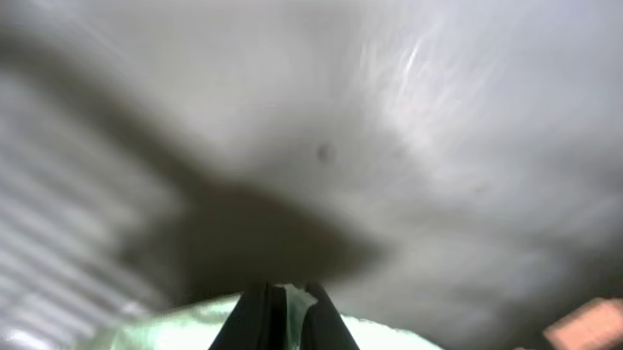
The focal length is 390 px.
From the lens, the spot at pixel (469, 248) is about 0.17 m away.
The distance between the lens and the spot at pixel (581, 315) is 0.16 m.
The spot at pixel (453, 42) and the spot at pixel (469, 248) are 0.09 m apart.
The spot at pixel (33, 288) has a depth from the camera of 0.17 m.
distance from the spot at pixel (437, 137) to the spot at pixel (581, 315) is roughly 0.09 m
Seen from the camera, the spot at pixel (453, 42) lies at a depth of 0.14 m.
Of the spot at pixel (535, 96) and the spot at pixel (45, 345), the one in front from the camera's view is the spot at pixel (535, 96).
